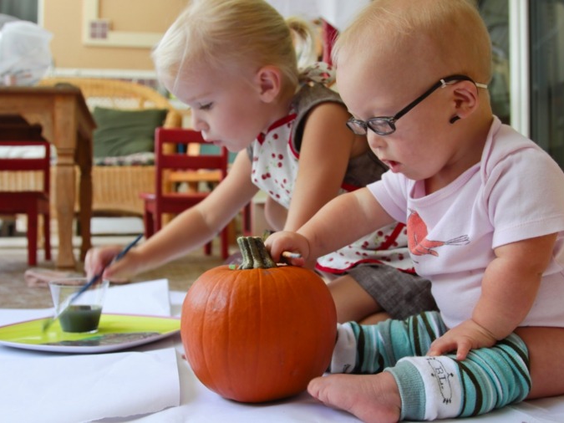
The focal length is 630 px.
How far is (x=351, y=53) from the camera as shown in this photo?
0.70 m

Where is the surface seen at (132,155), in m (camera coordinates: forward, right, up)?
(3.85, -0.92, 0.34)

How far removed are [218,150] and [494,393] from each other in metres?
3.79

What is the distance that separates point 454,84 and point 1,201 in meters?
2.22

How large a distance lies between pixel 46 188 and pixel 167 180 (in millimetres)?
941

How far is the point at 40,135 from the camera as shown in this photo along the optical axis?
2.90 m

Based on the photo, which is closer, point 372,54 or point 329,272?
point 372,54

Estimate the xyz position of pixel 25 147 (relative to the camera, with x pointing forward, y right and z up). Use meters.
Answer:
(3.91, -1.60, 0.40)

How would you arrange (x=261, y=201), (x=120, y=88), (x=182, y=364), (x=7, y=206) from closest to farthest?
(x=182, y=364)
(x=7, y=206)
(x=261, y=201)
(x=120, y=88)

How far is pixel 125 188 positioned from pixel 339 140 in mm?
2880

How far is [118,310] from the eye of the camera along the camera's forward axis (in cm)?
125

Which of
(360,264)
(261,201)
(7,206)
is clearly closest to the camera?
(360,264)

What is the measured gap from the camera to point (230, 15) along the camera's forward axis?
1010 millimetres

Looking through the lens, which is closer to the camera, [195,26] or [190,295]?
[190,295]

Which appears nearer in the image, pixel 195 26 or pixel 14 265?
pixel 195 26

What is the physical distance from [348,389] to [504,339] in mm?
183

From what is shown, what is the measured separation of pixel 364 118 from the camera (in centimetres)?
70

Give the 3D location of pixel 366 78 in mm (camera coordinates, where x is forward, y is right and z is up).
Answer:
(681, 91, 143)

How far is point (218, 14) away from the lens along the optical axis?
3.31 ft

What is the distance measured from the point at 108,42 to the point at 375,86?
189 inches

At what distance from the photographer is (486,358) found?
0.63 metres

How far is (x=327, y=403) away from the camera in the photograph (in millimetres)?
625

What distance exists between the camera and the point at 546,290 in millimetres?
689
